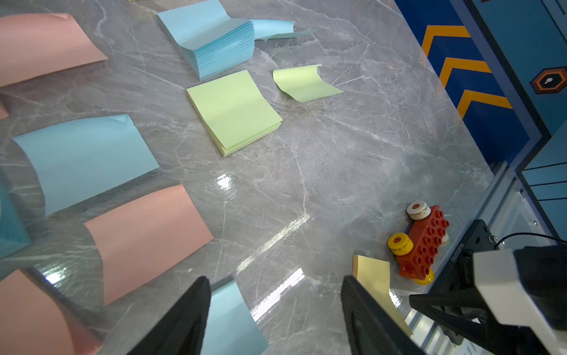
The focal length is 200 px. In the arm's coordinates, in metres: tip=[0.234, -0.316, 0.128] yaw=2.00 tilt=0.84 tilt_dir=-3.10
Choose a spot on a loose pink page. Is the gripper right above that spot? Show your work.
Loose pink page: at (146, 240)
Going straight down, the gripper lands at: (232, 261)
Gap right in the image: about -0.075 m
Gap up in the image: about 0.019 m
Image right, in the arm's axes = (cos(yaw), sin(yaw)) = (cos(2.00), sin(2.00)) = (-0.416, 0.909)
Image up, in the arm's axes = (-sin(yaw), cos(yaw)) = (-0.909, -0.416)
Move = gap right * image right + gap up * image up = -0.075 * (-0.416, 0.909) + 0.019 * (-0.909, -0.416) = (0.014, -0.076) m
Target = tip + move = (0.234, -0.316) + (0.014, -0.076) = (0.248, -0.392) m
Distance to move = sqrt(0.014^2 + (-0.076)^2) = 0.077 m
Lined up (within 0.02 m)? 0.077 >= 0.02, so no
